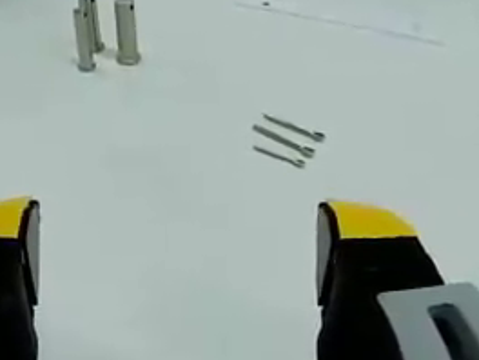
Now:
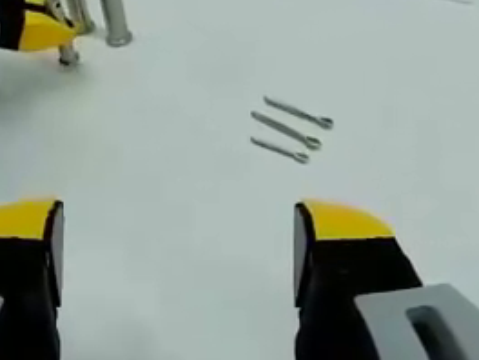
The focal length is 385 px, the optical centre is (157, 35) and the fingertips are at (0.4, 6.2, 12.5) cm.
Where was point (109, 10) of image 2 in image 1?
[122, 31]
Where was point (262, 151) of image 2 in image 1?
[264, 157]
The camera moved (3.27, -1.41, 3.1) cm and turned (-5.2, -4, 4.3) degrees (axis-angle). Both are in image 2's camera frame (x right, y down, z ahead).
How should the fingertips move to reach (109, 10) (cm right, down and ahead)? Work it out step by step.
Same point in image 1: (122, 31)
Lens distortion: small
Corrected for the turn = (122, 31) rotated by (5.2, 4, -4.3) degrees = (147, -2)
Disparity in x = 147 - 109 = 38 px
Pixels from centre = 147 - 157 = -10 px
Depth = (focal length * move right - pixels from centre * move ahead) / disparity = (385 * 3.27 - (-10) * 3.1) / 38 = (1258.95 - (-31)) / 38 = 1289.95 / 38 = 33.9 cm
Right of the camera = (x - centre x) * depth / focal length = (109 - 157) * 33.9 / 385 = -4.2 cm
Down from the camera = (y - centre y) * depth / focal length = (10 - 35) * 33.9 / 385 = -2.2 cm
From the fingertips = (right, down, depth) - fingertips = (-4.2, -2.2, 33.9) - (0.4, 6.2, 12.5) = (-4.6, -8.4, 21.4) cm
Between the fingers? no
